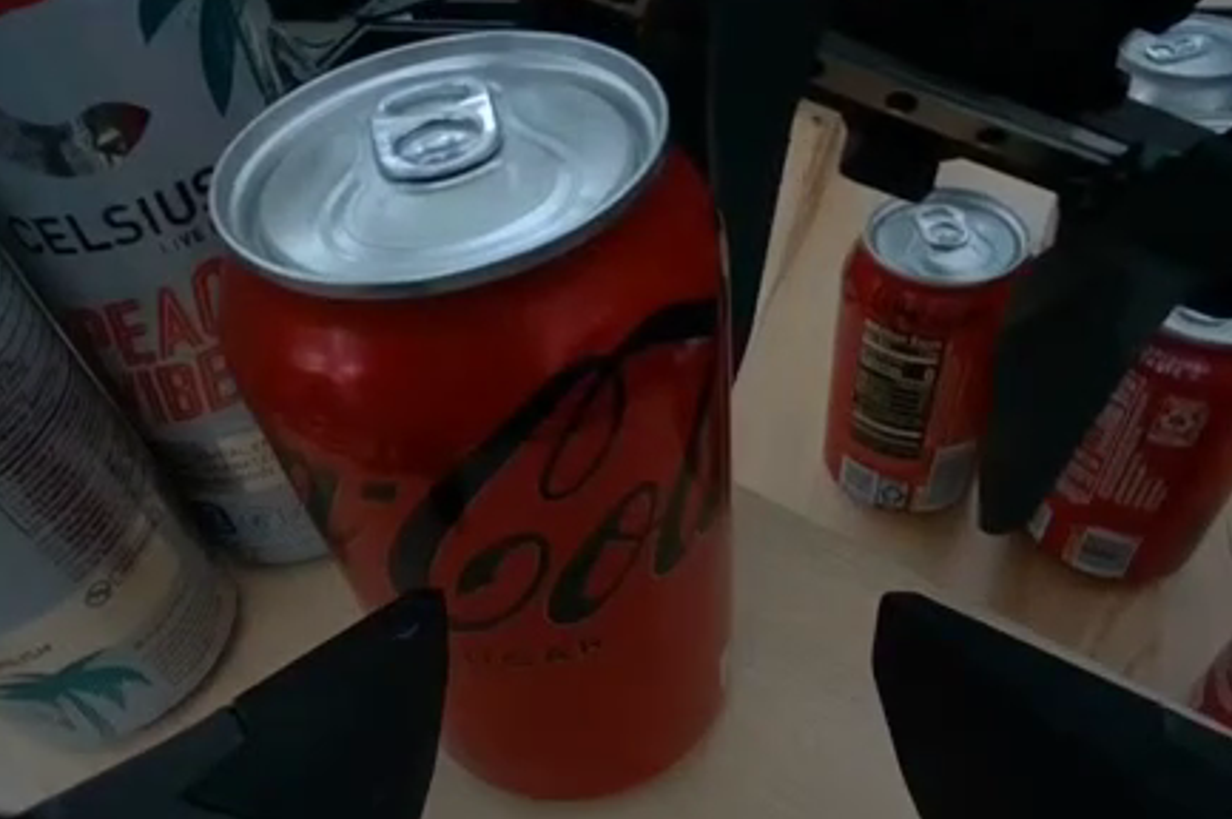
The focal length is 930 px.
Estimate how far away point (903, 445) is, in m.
0.354
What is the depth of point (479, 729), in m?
0.154
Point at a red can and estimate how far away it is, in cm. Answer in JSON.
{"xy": [468, 217], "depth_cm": 9.8}
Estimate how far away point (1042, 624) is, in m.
0.348
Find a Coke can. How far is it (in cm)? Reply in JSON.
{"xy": [934, 260], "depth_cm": 30.6}
